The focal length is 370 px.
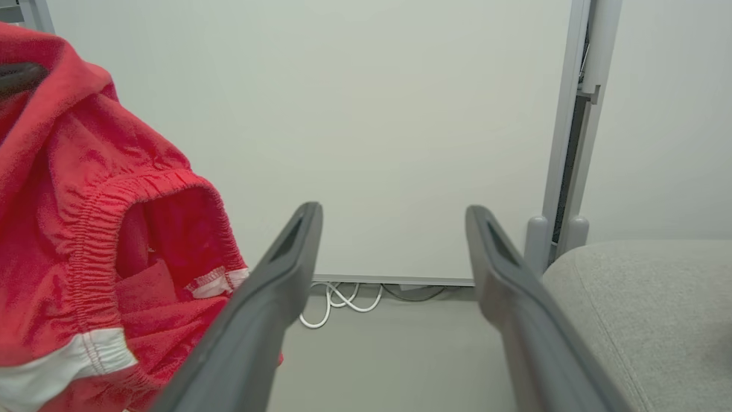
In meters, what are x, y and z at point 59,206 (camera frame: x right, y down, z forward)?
(-0.127, 0.000, 0.158)

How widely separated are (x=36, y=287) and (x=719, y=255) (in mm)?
575

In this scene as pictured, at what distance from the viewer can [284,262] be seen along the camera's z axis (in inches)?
3.40

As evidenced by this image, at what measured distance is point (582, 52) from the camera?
0.58 m

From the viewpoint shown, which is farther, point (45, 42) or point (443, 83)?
point (443, 83)

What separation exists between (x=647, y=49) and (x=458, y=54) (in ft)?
1.04

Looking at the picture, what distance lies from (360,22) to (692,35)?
55.5 cm

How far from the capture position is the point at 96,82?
17.3 cm

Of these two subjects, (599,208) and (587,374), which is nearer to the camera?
(587,374)

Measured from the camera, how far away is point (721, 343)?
0.859 feet

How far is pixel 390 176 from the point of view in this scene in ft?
2.40

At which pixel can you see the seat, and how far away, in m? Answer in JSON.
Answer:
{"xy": [638, 319], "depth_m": 0.312}

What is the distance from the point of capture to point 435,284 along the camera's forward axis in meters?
0.83

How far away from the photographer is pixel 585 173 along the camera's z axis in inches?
26.09

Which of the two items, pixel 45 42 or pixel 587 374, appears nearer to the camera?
pixel 587 374

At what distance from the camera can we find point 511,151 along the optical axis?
26.30 inches

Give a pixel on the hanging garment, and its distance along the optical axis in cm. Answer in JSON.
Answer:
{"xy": [36, 229], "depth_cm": 16.0}

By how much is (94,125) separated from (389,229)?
0.64 metres

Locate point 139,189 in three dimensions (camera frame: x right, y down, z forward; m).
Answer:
(-0.105, -0.008, 0.176)
